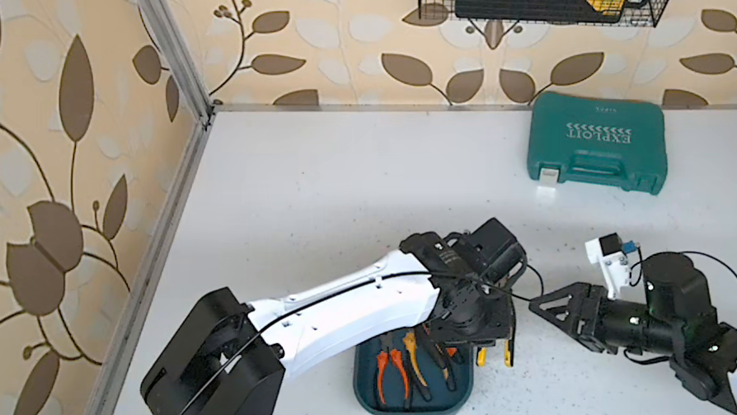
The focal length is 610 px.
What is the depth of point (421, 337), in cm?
89.6
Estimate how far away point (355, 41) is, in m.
1.145
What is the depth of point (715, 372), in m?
0.623
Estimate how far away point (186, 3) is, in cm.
109.3
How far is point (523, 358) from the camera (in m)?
0.906
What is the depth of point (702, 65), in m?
1.188
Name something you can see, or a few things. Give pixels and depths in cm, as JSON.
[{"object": "green plastic tool case", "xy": [572, 138], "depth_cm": 112.2}]
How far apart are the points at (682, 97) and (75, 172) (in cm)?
109.3
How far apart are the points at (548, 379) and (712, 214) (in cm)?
43.0
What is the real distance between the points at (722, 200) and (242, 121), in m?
0.939
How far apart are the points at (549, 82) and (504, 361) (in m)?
0.614
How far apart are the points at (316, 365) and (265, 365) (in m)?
0.067
